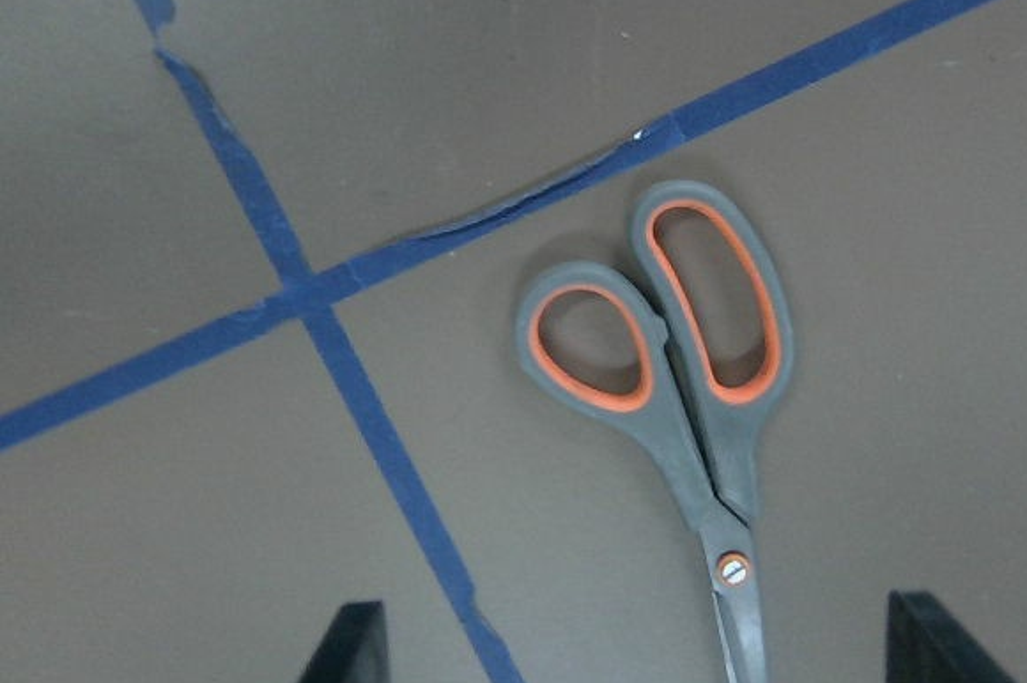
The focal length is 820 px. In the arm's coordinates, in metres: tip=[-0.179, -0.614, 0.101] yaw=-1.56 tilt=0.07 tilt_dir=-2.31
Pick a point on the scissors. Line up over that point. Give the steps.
Scissors: at (682, 411)
Spot straight below the gripper: (594, 458)
Gap right in the picture: about 0.026 m
Gap up in the picture: about 0.017 m
Picture right, in the arm's axes = (cos(yaw), sin(yaw)) = (cos(-1.56), sin(-1.56)) = (0.011, -1.000)
Picture up, in the arm's axes = (-sin(yaw), cos(yaw)) = (1.000, 0.011)
Move = gap right * picture right + gap up * picture up = 0.026 * (0.011, -1.000) + 0.017 * (1.000, 0.011) = (0.017, -0.026) m
New position = tip + move = (-0.179, -0.614) + (0.017, -0.026) = (-0.162, -0.640) m
Distance to move = sqrt(0.017^2 + (-0.026)^2) = 0.031 m
Already lined up (within 0.02 m)? 0.031 >= 0.02, so no
